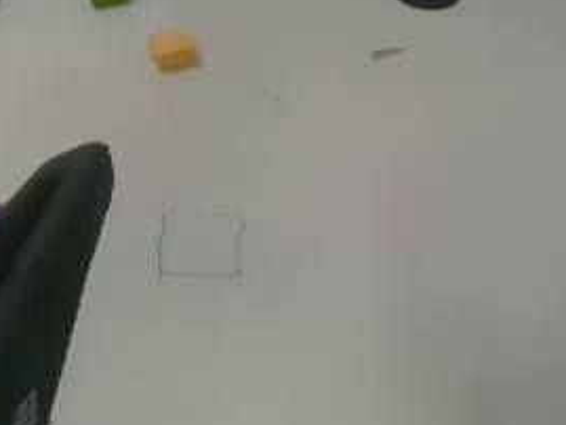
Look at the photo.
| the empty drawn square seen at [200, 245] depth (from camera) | 40.6cm. |
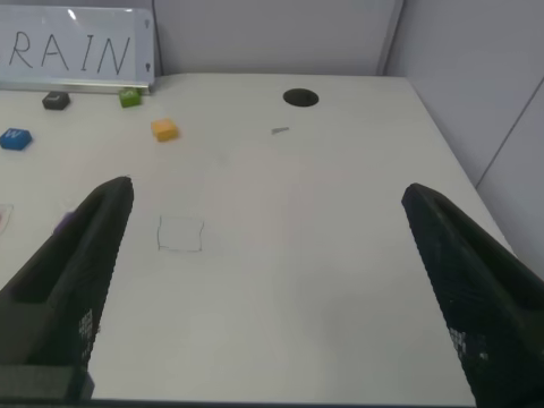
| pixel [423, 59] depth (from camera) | 62.8cm. |
